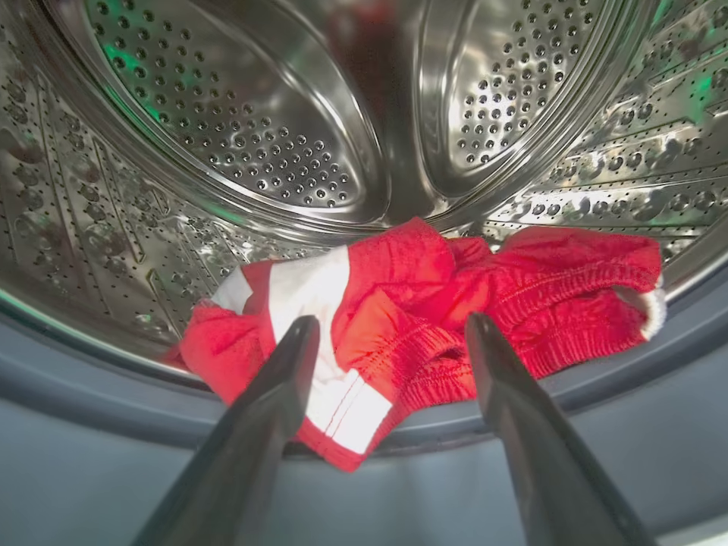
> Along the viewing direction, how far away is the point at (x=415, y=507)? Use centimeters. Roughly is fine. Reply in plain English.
In this image, the depth of the point at (x=415, y=507) is roughly 16 cm.
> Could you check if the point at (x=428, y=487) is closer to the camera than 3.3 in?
No
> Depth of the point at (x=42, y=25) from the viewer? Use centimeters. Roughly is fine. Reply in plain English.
The point at (x=42, y=25) appears at a camera distance of 24 cm.
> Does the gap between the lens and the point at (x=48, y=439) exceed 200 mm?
No
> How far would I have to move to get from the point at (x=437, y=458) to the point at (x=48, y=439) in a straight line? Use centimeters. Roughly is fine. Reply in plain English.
Going straight from the point at (x=437, y=458) to the point at (x=48, y=439) covers 16 cm.
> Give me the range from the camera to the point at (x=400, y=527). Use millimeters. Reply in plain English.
From the lens, the point at (x=400, y=527) is about 160 mm away.
